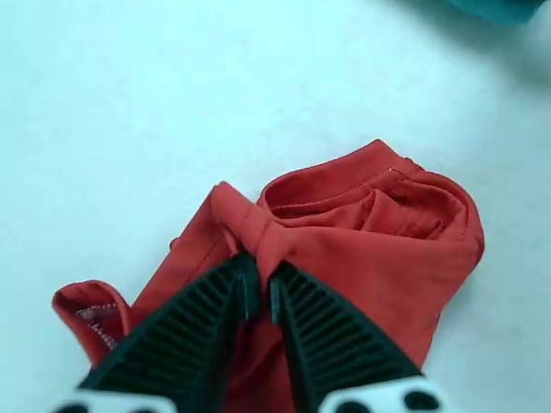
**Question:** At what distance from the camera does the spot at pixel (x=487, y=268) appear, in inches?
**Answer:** about 7.2 in

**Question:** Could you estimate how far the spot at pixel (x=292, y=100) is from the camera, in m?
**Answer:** about 0.203 m

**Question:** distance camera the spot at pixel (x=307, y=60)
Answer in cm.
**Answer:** about 20.2 cm

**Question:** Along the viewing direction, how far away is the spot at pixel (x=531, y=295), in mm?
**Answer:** about 179 mm

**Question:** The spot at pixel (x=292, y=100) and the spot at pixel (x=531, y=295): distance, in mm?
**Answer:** about 136 mm

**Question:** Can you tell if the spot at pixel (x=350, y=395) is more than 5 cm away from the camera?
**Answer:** yes

